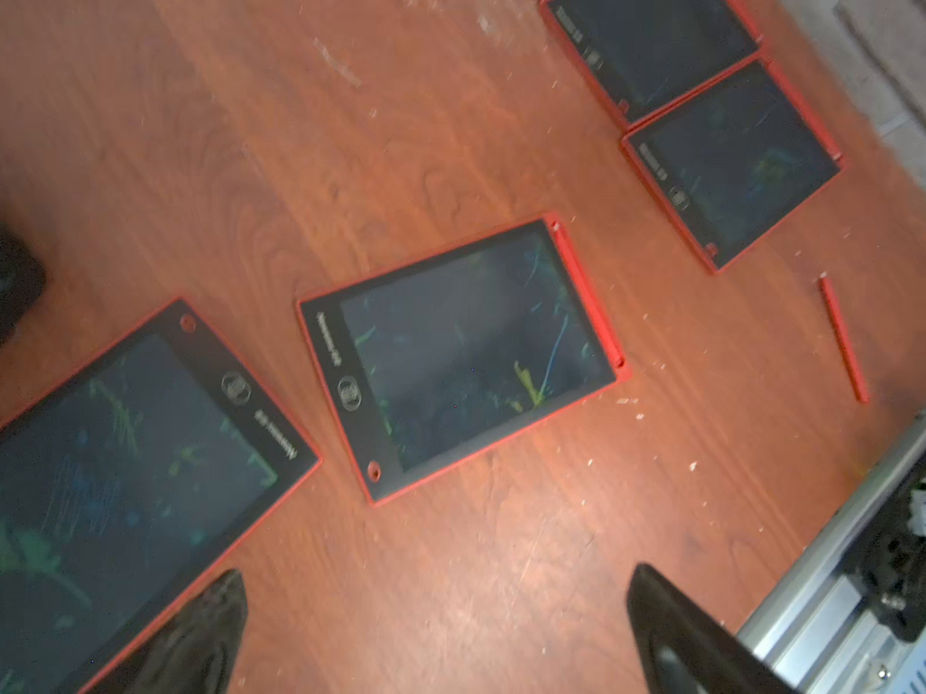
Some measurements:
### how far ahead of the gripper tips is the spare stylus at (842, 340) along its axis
That'd be 25.4 centimeters.

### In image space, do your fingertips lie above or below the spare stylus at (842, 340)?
The fingertips appear below the spare stylus at (842, 340) in the image.

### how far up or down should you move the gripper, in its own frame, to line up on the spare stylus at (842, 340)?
Move the gripper 5.6 centimeters down.

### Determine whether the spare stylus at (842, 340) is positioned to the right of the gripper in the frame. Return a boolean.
True

